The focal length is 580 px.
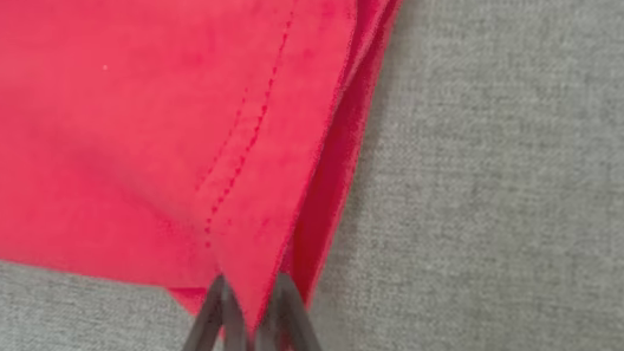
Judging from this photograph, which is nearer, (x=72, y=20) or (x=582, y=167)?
(x=582, y=167)

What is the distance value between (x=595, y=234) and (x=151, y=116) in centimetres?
8.7

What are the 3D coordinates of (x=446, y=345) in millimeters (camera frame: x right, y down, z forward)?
(24, 31, 106)

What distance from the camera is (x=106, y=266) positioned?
125 mm

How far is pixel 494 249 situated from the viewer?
4.19 inches

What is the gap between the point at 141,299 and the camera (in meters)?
0.126

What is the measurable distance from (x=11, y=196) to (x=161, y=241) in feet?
0.138

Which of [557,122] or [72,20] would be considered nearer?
[557,122]

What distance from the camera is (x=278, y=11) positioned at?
0.121 m

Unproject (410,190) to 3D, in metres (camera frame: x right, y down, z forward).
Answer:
(0.019, 0.003, 0.113)

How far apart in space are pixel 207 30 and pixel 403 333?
0.242 feet

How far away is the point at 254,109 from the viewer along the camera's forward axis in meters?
0.115

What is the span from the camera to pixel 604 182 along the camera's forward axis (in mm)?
105

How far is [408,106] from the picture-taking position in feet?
0.390

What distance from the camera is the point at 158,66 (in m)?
0.126

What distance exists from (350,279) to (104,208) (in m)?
0.057

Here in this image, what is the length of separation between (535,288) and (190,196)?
0.065 metres

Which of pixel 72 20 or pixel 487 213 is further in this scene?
pixel 72 20

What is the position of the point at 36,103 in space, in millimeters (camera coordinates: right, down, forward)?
(-64, -17, 132)

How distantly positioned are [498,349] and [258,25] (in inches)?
3.06

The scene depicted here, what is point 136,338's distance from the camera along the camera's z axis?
124 mm
